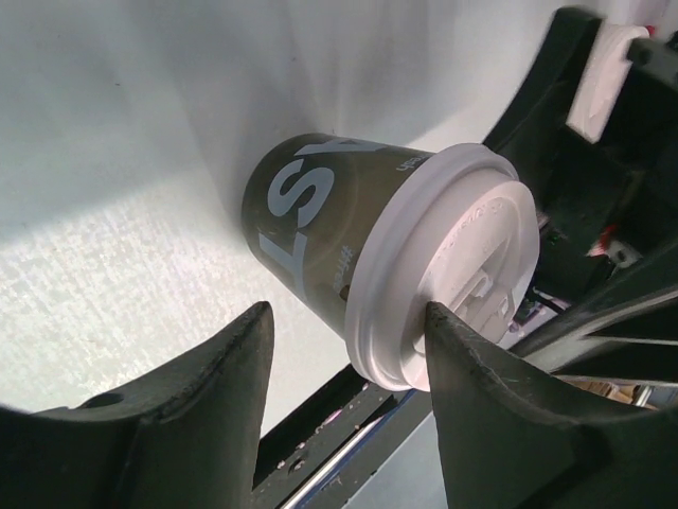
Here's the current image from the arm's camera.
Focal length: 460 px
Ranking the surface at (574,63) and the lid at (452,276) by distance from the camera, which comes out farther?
The surface at (574,63)
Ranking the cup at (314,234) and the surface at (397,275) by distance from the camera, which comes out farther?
The cup at (314,234)
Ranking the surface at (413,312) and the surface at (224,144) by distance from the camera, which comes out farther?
The surface at (224,144)
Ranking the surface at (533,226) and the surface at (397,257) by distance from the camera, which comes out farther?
The surface at (533,226)
